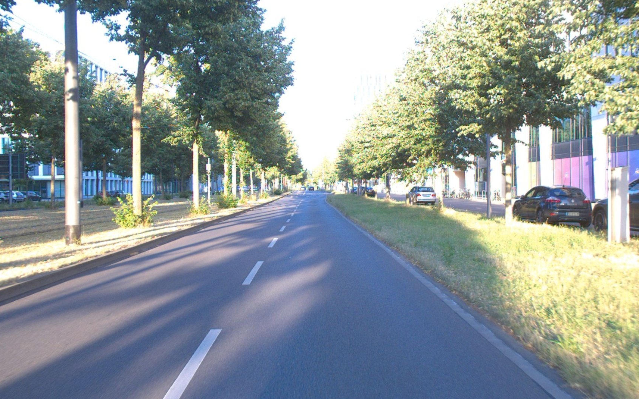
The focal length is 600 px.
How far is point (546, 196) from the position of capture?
21444 millimetres

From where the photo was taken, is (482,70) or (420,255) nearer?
(420,255)

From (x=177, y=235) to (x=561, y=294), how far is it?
1286cm

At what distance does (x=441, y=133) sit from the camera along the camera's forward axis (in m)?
30.9

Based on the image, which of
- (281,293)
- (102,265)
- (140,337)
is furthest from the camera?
(102,265)

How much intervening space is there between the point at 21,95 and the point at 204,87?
359 inches

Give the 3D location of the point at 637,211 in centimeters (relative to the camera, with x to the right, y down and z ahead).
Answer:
(818, 30, 1544)

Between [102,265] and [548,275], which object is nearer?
[548,275]

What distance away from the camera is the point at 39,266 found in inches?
390

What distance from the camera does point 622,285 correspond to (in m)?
8.37

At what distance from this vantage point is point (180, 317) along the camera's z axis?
6.98m

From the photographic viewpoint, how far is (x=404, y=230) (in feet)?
60.7

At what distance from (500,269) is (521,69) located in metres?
10.6

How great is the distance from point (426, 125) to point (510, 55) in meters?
12.0

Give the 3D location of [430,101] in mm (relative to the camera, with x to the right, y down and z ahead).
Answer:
(5291, -4429, 28594)

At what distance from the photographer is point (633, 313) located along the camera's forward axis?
21.9ft

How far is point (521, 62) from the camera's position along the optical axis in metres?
17.9

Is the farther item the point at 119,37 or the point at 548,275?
the point at 119,37

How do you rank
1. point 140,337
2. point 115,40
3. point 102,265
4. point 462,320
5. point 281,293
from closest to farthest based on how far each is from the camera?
1. point 140,337
2. point 462,320
3. point 281,293
4. point 102,265
5. point 115,40

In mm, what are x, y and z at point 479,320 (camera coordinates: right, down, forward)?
(1860, 1340, 6999)

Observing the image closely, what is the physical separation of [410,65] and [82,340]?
25.1 meters

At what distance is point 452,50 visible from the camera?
63.8 ft

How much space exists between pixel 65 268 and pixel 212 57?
20388mm
